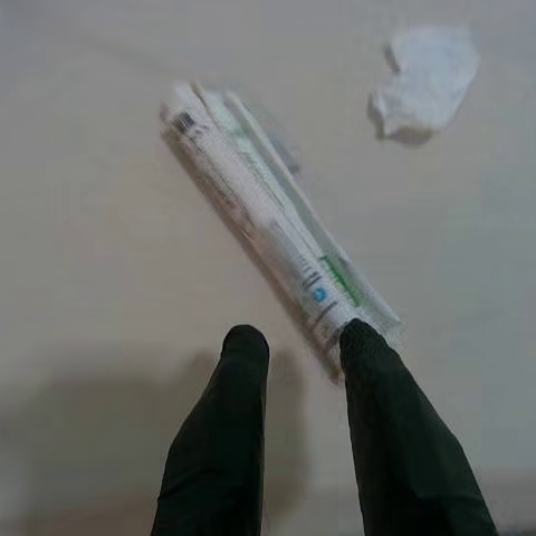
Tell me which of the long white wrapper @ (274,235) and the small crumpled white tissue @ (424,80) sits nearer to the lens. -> The long white wrapper is nearer.
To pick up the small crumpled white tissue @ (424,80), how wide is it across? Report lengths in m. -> 0.033 m or so.
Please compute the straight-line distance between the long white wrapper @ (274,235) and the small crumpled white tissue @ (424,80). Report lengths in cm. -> It comes to 10.2 cm.
